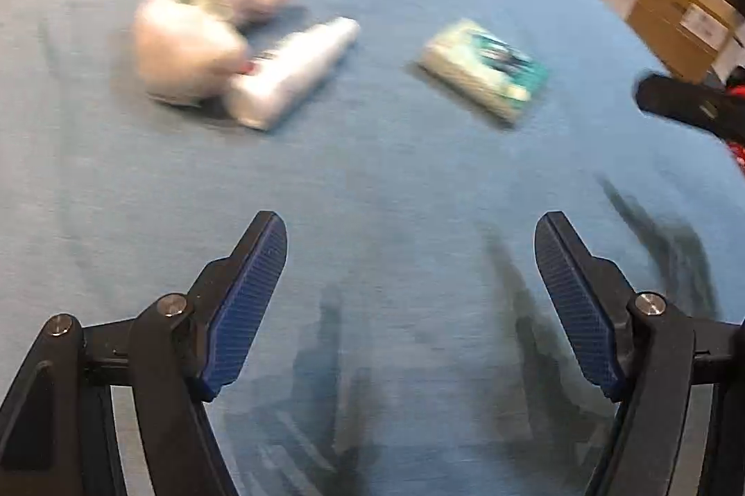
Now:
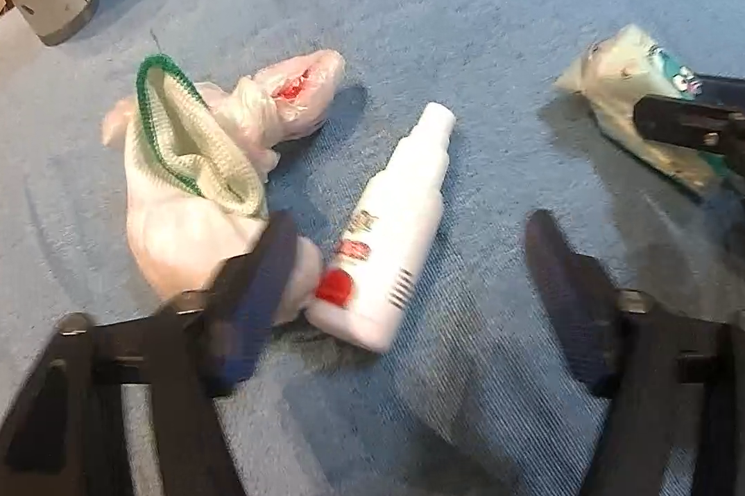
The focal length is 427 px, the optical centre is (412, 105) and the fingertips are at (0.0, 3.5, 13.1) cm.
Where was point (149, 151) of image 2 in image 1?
out of view
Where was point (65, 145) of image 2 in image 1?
out of view
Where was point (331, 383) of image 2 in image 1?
[227, 150]
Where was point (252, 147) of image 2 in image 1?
[233, 1]
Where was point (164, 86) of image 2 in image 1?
out of view
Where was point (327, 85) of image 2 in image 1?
out of view
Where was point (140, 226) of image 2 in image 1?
[151, 12]
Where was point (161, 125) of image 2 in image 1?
out of view
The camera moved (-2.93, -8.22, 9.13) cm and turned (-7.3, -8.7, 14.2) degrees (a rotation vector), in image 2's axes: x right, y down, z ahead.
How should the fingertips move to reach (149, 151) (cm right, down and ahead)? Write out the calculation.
In image 1: out of view, so can't triangulate
Depth by eye ≈ 12.4 cm
Right of the camera ≈ -8.9 cm
Down from the camera ≈ 1.5 cm
Offset = (right, down, depth) - fingertips = (-8.9, 1.5, 12.4) - (0.0, 3.5, 13.1) = (-8.9, -2.0, -0.7) cm
If I closed now, would that point be between the fingertips? no
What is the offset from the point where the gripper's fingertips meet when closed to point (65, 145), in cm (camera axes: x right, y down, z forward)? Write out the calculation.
In image 1: out of view, so can't triangulate
Depth by eye ≈ 19.4 cm
Right of the camera ≈ -20.9 cm
Down from the camera ≈ 2.4 cm
Offset = (right, down, depth) - fingertips = (-20.9, 2.4, 19.4) - (0.0, 3.5, 13.1) = (-20.9, -1.1, 6.3) cm
If I closed now, would that point be between the fingertips? no
